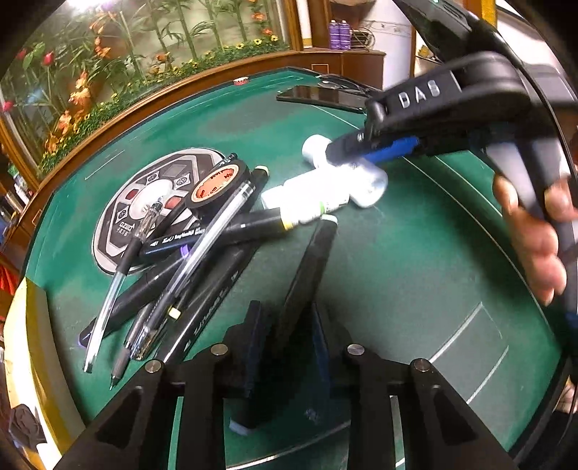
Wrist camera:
depth of the surface at [328, 67]
Measure in inches.
~39.7 inches.
How far is the surface at [167, 229] to the surface at [290, 277] (inches)?
~5.0 inches.
Any idea how far the surface at [194, 206] is from the surface at [328, 67] (inches)?
~56.1 inches.
Estimate the camera's range to the surface at [331, 251]. Measure in inches.
~6.1 inches.
Give the depth of the surface at [159, 108] relative to the camera. Measure in inches.
~33.8 inches.
Which is nearer to us in this shot, the surface at [167, 229] or the surface at [123, 378]?
The surface at [123, 378].
How much distance lies between the surface at [331, 251] and the surface at [123, 378], point to point (inches)?
~7.4 inches.
Work out how far the surface at [194, 206] is from the camera's viewpoint. Measure in inches.
~6.4 inches.
